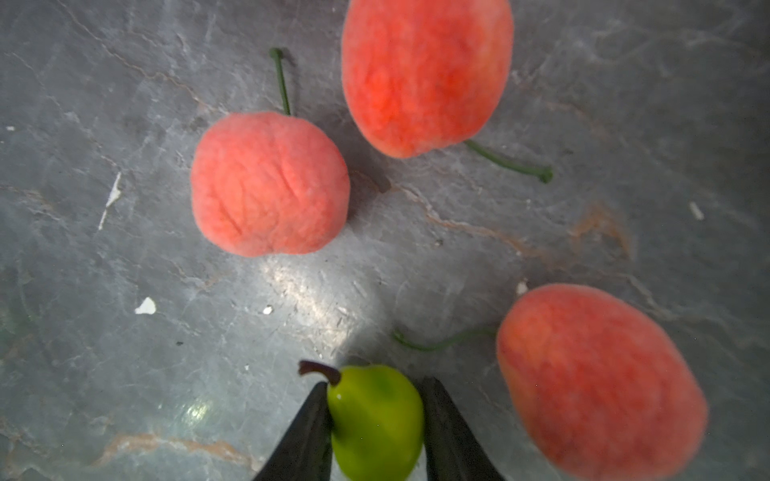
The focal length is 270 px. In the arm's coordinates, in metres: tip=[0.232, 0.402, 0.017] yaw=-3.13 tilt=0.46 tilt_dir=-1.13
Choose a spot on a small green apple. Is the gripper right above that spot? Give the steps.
Small green apple: at (375, 425)
Spot straight below the gripper: (373, 393)
Offset right in the image ≈ 0.005 m
Offset up in the image ≈ 0.004 m
Image right, in the arm's axes = (cos(yaw), sin(yaw)) = (cos(-3.13), sin(-3.13)) = (-1.000, -0.012)
Image up, in the arm's axes = (-sin(yaw), cos(yaw)) = (0.012, -1.000)
Move = offset right × image right + offset up × image up = 0.005 × (-1.000, -0.012) + 0.004 × (0.012, -1.000) = (-0.005, -0.004) m
Goal = tip + move = (0.232, 0.402) + (-0.005, -0.004) = (0.227, 0.398) m
Distance to move = √((-0.005)² + (-0.004)²) = 0.006 m
Lined up (within 0.02 m)? 0.006 < 0.02, so yes
